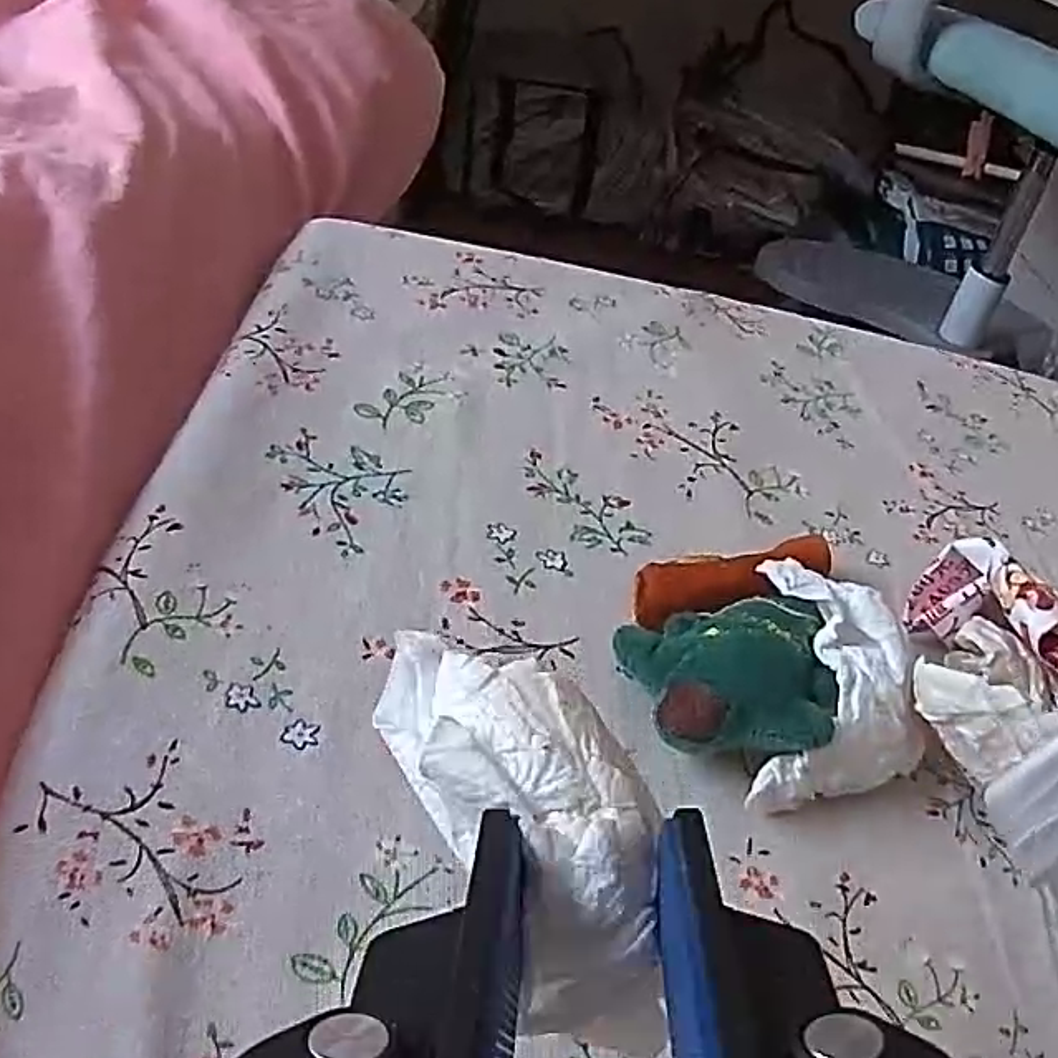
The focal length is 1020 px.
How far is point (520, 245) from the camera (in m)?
1.410
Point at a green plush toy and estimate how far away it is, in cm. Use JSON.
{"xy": [735, 679], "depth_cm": 25.4}
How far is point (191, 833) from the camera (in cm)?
21.2
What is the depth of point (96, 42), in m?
0.407
